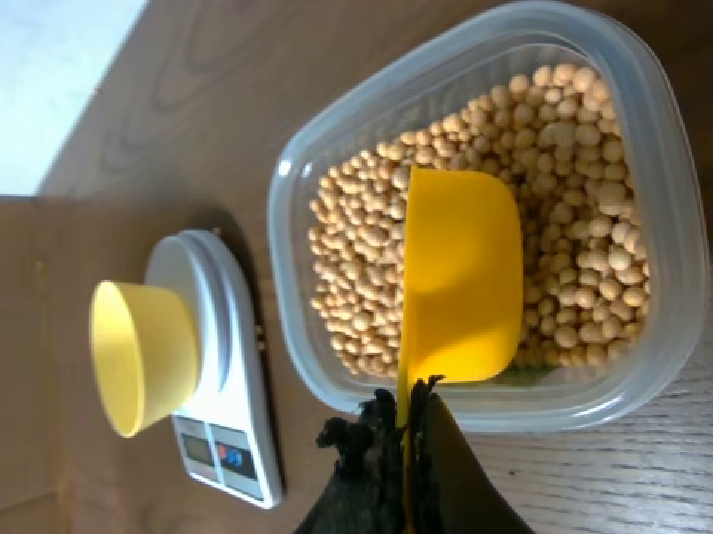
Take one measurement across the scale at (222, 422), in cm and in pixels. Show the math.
Physical size ≈ 21.9 cm
Opposite edges: (186, 230), (238, 497)
Size in the image = √((238 - 186)² + (497 - 230)²) = 272 px
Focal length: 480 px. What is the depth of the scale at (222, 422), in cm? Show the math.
Distance from the camera = focal length · physical size / size in the image = 480 · 21.9 / 272 = 38.6 cm
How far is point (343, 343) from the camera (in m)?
0.205
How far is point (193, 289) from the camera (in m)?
0.361
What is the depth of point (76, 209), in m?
0.749
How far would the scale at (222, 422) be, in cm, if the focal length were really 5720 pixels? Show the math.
Distance from the camera = focal length · physical size / size in the image = 5720 · 21.9 / 272 = 460.5 cm
